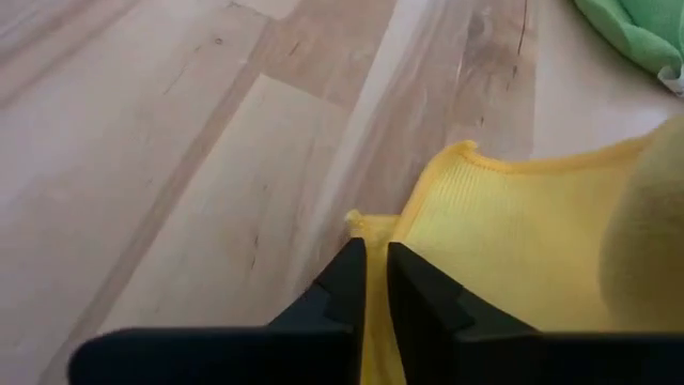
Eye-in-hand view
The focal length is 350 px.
Q: Suppose a half-photo thumbnail must include the part of the green towel near (639, 25). Which half, right or left, should it show?
A: right
Q: If only the right half of the picture were blacked out, would the yellow towel near (502, 220) be mostly blacked out too?
A: yes
Q: To centre the yellow towel near (502, 220) in the photo, should the yellow towel near (502, 220) be slid left or right, as seen from the camera?
A: left
